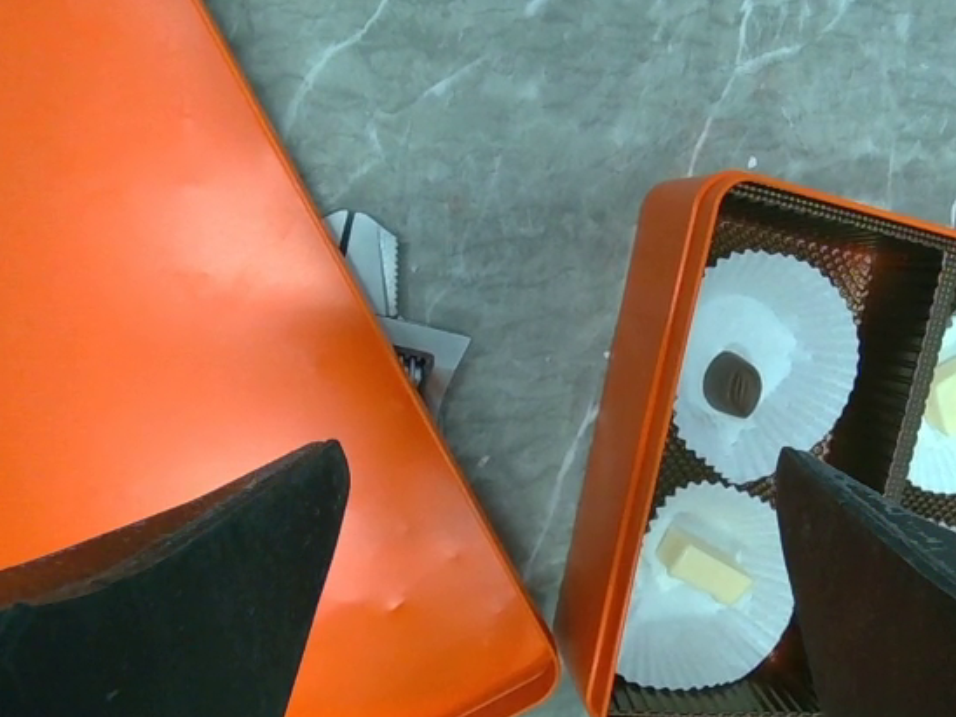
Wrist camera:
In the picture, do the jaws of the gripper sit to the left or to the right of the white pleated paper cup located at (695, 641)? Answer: left
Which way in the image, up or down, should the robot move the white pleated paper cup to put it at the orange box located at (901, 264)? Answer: up
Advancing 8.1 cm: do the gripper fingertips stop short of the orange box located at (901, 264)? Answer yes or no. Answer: yes
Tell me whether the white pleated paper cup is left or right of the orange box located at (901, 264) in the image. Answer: left
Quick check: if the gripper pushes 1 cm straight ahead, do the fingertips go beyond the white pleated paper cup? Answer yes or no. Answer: no
